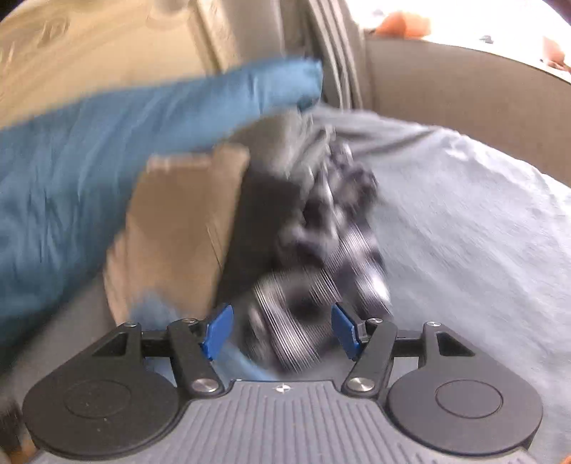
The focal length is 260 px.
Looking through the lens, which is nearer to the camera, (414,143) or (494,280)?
(494,280)

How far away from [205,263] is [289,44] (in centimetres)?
117.5

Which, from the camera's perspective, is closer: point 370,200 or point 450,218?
point 450,218

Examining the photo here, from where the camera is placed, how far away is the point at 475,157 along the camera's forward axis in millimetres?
366

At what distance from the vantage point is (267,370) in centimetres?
22.8

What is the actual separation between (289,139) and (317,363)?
0.821 ft

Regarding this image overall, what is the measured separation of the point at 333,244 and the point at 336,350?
111 millimetres

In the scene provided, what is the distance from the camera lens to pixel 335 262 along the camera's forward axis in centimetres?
26.9

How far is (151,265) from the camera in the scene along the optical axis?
32.2cm

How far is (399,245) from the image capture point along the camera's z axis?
288 millimetres

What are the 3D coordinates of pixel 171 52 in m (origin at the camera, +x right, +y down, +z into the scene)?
(-0.423, -0.733, 0.757)

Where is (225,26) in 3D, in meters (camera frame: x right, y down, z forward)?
(-0.237, -0.896, 0.806)

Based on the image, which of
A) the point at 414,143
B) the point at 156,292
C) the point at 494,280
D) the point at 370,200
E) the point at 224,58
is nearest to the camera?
the point at 494,280

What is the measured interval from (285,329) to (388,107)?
1.257 meters

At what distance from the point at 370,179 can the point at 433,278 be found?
0.495 feet

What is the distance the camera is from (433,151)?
399 mm

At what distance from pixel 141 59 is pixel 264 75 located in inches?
21.48

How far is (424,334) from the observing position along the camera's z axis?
3.29 inches

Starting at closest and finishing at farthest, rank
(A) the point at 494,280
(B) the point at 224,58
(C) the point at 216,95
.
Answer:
(A) the point at 494,280
(C) the point at 216,95
(B) the point at 224,58

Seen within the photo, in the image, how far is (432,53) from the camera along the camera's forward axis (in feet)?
2.539

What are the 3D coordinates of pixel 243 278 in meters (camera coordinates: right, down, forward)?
(-0.044, 0.038, 0.294)

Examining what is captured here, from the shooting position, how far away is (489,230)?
0.869ft
